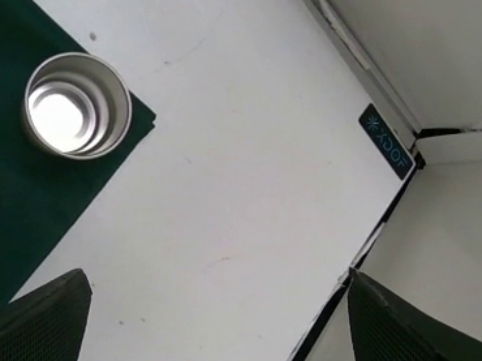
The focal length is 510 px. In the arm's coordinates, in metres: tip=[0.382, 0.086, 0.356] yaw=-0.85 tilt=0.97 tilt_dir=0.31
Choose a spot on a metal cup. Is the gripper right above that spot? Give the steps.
Metal cup: pixel (77, 101)
Spot straight below the gripper: (34, 233)
Error right in the image ≈ 0.036 m
Error up in the image ≈ 0.119 m
Image right, in the arm's axes = (cos(yaw), sin(yaw)) = (cos(-0.85), sin(-0.85)) = (0.660, -0.751)
Image up, in the arm's axes = (-sin(yaw), cos(yaw)) = (0.751, 0.660)
Move = error right × image right + error up × image up = 0.036 × (0.660, -0.751) + 0.119 × (0.751, 0.660) = (0.113, 0.052) m
New position = tip + move = (0.382, 0.086) + (0.113, 0.052) = (0.495, 0.138) m
Distance to move = √(0.113² + 0.052²) = 0.124 m
Lined up (within 0.02 m)? 0.124 ≥ 0.02, so no
